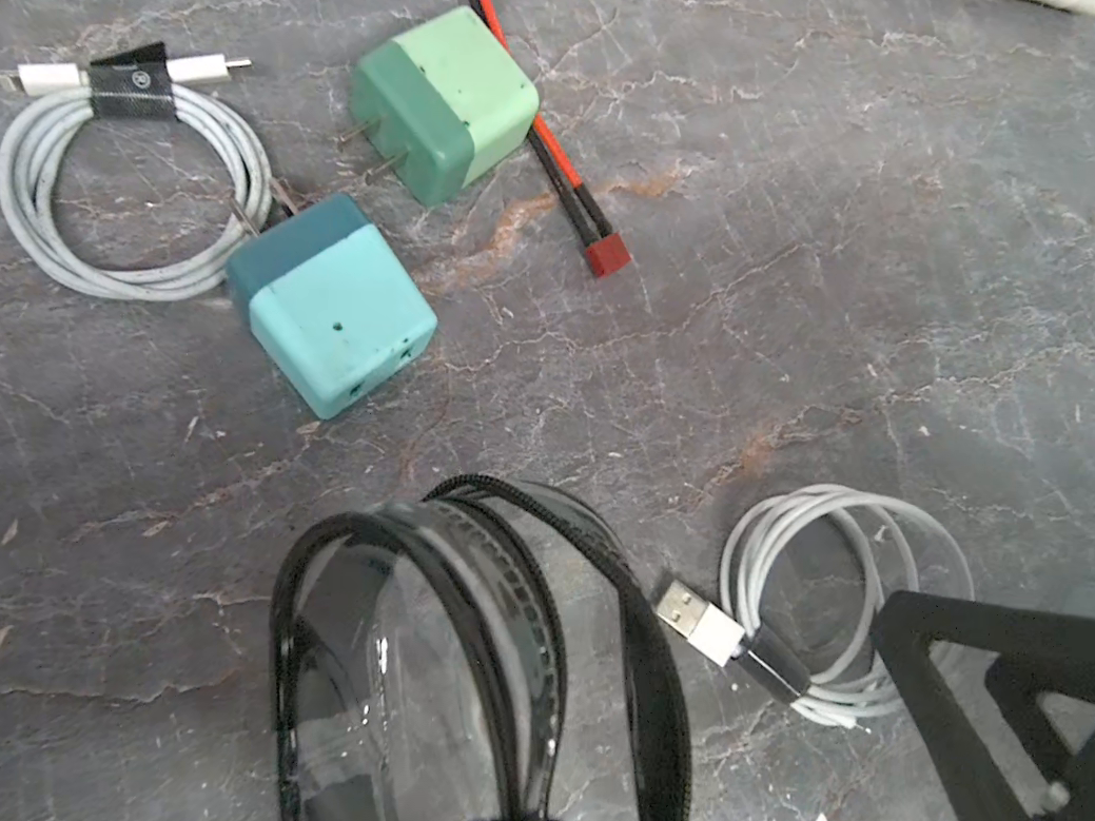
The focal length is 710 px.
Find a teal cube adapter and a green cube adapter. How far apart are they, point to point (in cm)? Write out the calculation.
Teal cube adapter: pixel (338, 310), depth ≈ 19.0 cm
Green cube adapter: pixel (446, 101), depth ≈ 21.4 cm
Gap across the image ≈ 6.9 cm
Depth gap = 21.4 − 19.0 = 2.4 cm
Straight-line distance = √(gap across the image² + depth gap²) = √(6.9² + 2.4²) = 7.3 cm
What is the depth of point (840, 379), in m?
0.27
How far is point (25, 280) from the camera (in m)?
0.19
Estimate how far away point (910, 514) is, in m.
0.26
